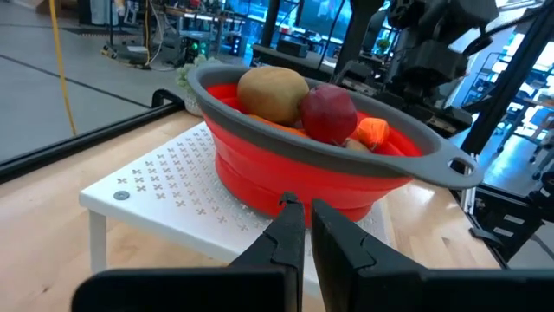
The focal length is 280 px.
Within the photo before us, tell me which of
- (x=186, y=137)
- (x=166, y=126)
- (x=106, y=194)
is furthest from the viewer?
(x=166, y=126)

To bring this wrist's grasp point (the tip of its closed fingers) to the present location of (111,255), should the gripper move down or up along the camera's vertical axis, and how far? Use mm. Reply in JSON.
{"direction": "down", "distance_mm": 88}

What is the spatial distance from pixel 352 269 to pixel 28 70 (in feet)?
14.044

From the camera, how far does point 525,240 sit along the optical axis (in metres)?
0.723

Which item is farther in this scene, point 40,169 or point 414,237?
point 414,237

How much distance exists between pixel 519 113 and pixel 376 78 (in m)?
5.526

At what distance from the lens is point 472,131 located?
67.1cm

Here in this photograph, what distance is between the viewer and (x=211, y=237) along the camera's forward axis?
0.184 meters

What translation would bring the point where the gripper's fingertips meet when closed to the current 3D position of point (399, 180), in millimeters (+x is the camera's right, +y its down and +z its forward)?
(61, -6, 56)

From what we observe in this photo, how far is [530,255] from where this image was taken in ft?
7.666

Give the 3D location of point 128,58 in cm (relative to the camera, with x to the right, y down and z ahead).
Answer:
(-239.1, -159.4, 441.1)

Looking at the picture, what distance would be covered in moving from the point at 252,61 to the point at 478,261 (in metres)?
1.160

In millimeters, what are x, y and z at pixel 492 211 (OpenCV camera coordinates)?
(557, 135, 723)

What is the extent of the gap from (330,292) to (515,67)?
738 mm

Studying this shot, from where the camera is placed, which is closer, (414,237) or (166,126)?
(414,237)

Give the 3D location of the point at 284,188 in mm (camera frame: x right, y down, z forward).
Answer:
(3, 19, 182)

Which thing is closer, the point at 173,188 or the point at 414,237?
the point at 173,188

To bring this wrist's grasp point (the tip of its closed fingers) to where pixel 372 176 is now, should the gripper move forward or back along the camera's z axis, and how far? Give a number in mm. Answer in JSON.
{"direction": "forward", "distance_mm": 47}

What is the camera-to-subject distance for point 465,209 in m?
0.628

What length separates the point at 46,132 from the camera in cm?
211.9

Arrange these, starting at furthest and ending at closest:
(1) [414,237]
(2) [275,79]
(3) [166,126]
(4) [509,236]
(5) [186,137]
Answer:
(4) [509,236]
(3) [166,126]
(1) [414,237]
(5) [186,137]
(2) [275,79]

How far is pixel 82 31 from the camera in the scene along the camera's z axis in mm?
5179

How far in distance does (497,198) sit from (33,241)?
0.925 metres

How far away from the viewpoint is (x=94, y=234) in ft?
0.723

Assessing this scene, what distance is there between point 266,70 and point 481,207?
74.8cm

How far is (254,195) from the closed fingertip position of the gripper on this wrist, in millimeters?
97

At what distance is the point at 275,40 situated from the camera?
1.306 metres
